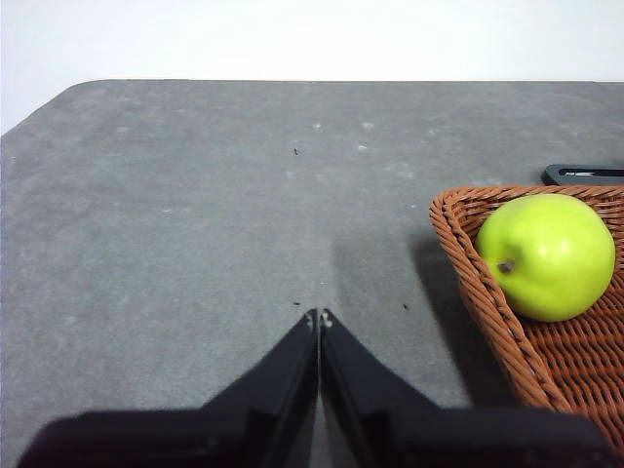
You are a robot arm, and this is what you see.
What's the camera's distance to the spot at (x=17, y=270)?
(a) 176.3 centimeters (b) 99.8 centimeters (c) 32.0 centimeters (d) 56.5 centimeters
c
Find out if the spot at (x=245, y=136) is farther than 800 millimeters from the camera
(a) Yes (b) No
b
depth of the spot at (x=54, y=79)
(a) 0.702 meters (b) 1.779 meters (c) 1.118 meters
a
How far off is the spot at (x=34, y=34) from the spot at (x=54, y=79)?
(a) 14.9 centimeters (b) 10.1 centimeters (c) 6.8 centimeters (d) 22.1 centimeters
c
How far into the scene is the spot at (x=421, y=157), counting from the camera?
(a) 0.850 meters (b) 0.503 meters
b
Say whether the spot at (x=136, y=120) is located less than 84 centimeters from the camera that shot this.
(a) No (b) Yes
b
